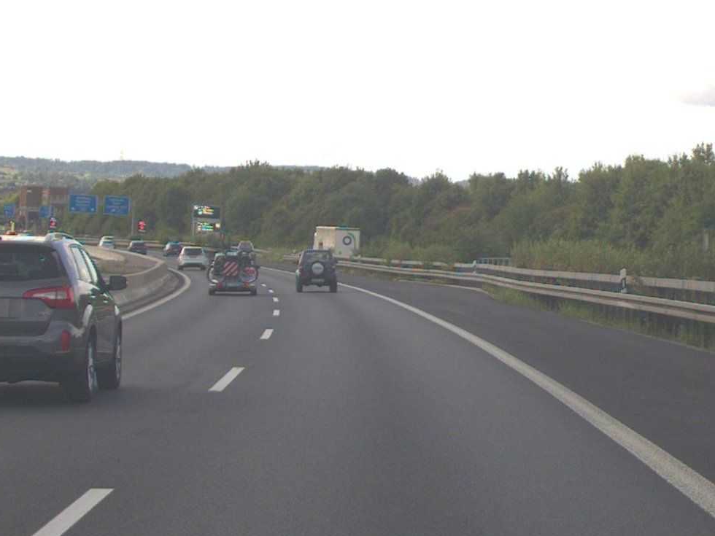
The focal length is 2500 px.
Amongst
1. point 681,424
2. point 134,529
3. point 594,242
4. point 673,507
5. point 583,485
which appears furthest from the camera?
point 594,242

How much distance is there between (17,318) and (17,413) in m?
0.95

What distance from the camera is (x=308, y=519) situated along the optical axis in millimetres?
14672

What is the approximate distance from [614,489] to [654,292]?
4333 centimetres

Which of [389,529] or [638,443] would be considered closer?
[389,529]

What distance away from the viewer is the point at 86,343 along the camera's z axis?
23.8 metres

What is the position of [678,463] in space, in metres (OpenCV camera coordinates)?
(2.42, 1.46, 18.77)

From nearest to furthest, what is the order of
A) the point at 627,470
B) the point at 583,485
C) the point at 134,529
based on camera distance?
the point at 134,529
the point at 583,485
the point at 627,470

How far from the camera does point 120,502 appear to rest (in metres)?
15.5

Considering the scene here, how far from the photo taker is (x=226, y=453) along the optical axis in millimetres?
19149

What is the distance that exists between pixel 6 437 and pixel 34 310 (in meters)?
2.89

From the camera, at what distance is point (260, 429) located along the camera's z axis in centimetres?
2215

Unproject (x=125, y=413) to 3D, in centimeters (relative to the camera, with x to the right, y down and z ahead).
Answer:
(-222, 138, 2395)

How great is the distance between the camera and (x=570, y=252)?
77.0m

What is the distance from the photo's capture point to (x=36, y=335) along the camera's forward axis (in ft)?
76.9

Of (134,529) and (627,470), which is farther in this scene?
(627,470)

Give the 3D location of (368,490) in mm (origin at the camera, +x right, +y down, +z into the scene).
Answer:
(75, 1458, 16462)

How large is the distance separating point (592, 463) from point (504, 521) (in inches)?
165

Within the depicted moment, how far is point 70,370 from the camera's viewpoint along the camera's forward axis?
77.1 ft

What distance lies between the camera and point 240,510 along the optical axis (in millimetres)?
15387

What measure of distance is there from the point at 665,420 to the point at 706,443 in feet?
10.4

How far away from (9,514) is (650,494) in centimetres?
417

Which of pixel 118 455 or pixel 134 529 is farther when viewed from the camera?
pixel 118 455
